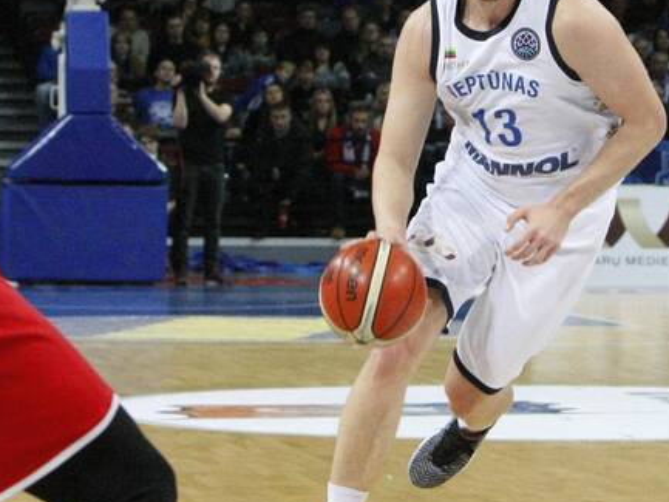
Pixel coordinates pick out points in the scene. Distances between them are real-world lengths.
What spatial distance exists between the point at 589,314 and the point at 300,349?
3.59 metres

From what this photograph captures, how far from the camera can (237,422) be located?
10007 millimetres

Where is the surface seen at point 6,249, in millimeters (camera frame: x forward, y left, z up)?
(17638, 2568, 15)

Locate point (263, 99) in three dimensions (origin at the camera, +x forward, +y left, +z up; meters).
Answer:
(20.31, 0.65, 1.39)

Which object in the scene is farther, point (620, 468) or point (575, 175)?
point (620, 468)

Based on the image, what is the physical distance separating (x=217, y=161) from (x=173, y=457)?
9.75 metres

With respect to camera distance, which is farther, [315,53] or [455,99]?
[315,53]

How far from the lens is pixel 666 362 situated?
13038mm

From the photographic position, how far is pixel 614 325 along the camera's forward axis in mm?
15705

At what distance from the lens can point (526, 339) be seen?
6349 millimetres

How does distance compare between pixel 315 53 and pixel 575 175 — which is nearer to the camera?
pixel 575 175

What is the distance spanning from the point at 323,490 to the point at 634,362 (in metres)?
5.33

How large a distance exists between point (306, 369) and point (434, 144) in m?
8.28

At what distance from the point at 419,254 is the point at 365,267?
0.44m

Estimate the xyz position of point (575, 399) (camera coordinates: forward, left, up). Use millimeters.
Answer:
(10989, -1200, -740)

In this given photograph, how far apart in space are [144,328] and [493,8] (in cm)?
891

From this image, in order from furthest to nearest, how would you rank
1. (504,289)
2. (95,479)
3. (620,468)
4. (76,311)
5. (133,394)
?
(76,311)
(133,394)
(620,468)
(504,289)
(95,479)

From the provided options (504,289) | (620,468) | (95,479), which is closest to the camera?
(95,479)

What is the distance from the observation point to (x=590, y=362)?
13.0 metres

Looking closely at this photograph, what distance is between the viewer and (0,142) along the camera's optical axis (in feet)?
74.4

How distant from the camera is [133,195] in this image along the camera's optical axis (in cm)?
1780

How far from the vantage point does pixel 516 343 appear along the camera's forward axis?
6.35 meters

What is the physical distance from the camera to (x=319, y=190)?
2075cm
